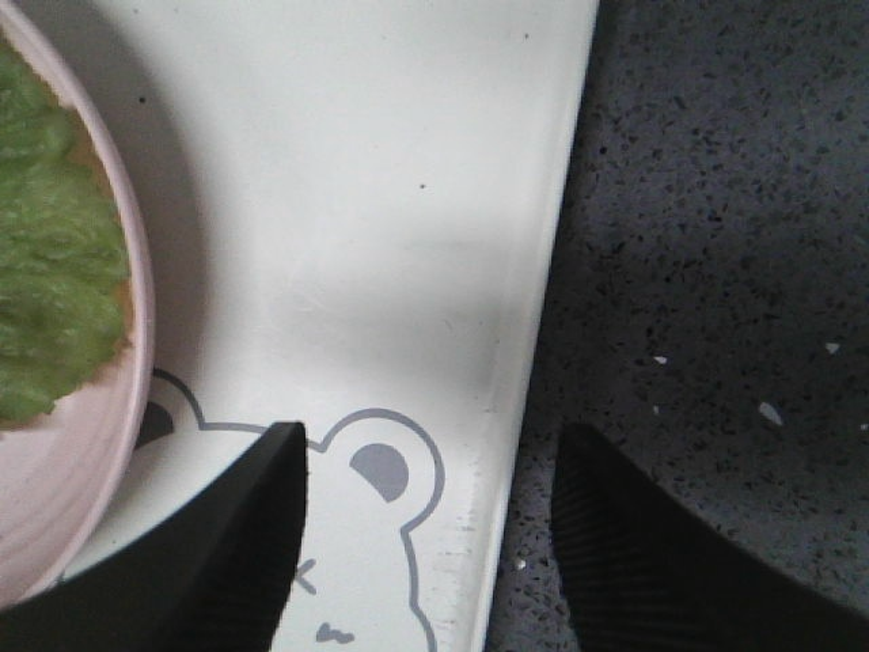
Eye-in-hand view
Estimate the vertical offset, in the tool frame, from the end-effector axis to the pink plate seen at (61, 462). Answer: Down: 46 mm.
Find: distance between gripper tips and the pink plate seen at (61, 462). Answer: Roughly 141 mm.
